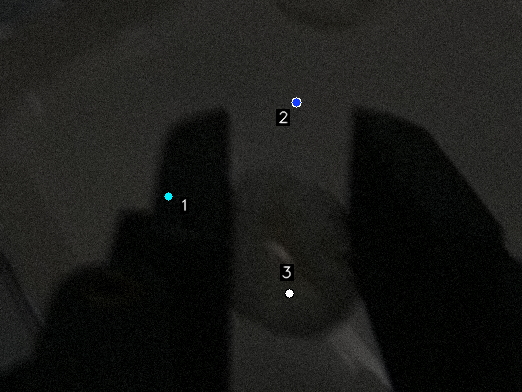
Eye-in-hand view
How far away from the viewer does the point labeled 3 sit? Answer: ~0.086 m
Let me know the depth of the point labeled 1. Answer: ~0.081 m
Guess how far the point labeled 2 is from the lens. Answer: ~0.181 m
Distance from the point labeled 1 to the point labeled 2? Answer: ~0.104 m
